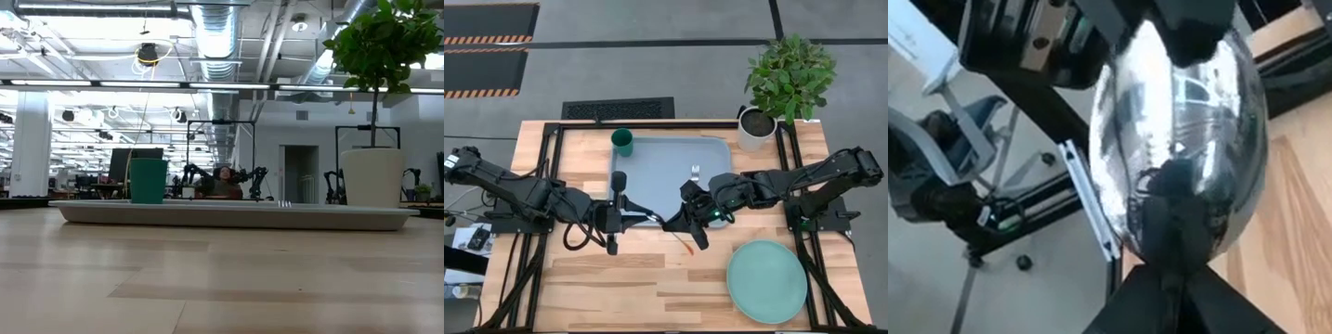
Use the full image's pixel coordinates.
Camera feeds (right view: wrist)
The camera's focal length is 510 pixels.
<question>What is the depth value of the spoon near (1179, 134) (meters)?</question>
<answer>~0.10 m</answer>
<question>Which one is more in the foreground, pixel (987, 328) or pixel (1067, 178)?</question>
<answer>Pixel (1067, 178)</answer>
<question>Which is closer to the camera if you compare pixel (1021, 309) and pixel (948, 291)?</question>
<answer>Pixel (1021, 309)</answer>
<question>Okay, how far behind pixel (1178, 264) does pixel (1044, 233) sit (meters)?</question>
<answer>~2.20 m</answer>
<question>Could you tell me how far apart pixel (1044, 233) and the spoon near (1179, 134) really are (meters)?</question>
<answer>~2.24 m</answer>
